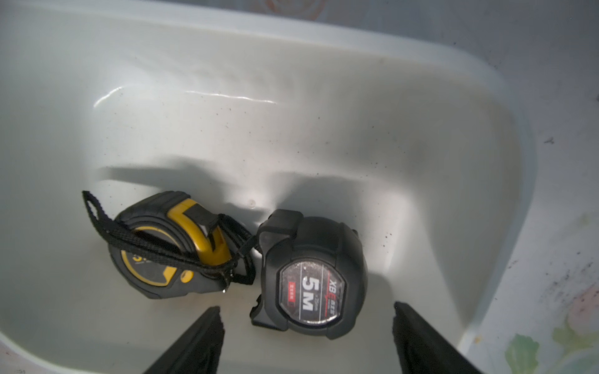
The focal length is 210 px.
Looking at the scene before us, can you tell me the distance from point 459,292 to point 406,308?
0.04 metres

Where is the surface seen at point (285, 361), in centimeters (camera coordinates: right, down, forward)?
(-0.9, 8.9, 11.8)

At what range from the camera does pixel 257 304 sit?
5.34 inches

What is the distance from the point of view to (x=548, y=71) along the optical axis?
4.94 inches

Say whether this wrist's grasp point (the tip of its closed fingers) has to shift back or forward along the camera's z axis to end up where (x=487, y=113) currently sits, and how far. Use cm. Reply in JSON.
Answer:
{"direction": "back", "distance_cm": 1.7}

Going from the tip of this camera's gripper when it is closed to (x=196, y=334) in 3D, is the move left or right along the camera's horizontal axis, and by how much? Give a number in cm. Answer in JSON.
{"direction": "left", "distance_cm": 3.9}

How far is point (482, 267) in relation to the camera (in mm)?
94

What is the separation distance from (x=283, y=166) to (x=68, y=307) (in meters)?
0.16

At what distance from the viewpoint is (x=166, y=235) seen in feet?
0.40

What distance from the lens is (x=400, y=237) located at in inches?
6.01

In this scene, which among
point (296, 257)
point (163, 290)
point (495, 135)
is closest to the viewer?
point (495, 135)

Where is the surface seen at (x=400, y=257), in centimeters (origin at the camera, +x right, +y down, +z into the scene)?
(7.3, 4.5, 15.4)

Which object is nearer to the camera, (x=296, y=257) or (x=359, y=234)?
(x=296, y=257)

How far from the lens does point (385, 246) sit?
157 millimetres

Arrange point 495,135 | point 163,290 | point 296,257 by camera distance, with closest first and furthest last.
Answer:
1. point 495,135
2. point 296,257
3. point 163,290

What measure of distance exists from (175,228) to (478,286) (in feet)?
0.51

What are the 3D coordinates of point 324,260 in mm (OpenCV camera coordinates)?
(13, 34, 112)

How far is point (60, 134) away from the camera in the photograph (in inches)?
4.94

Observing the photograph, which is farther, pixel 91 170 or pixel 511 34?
pixel 91 170

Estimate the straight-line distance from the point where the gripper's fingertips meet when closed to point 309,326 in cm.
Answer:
3.1

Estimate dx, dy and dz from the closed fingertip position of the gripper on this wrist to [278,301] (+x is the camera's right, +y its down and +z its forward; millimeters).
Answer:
(-13, 6, 22)

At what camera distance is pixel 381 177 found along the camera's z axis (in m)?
0.14

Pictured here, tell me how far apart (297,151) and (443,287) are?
0.11 metres

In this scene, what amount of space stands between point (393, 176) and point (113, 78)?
18.3 cm

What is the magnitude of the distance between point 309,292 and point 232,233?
65 millimetres

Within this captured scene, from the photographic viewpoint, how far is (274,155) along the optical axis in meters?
0.14
